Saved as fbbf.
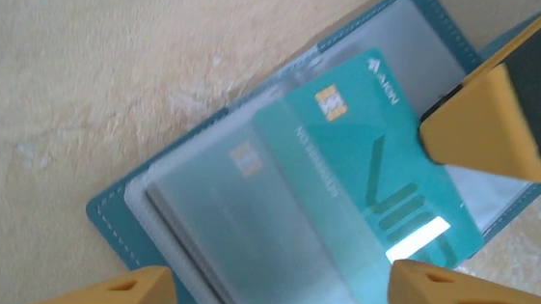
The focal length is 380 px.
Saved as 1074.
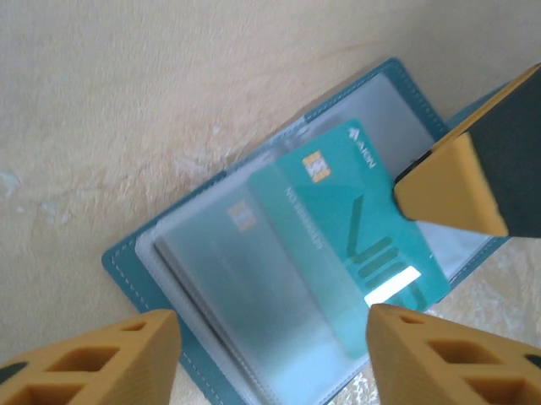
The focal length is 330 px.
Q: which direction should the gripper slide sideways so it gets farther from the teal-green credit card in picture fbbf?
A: left
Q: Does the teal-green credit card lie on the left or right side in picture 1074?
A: right
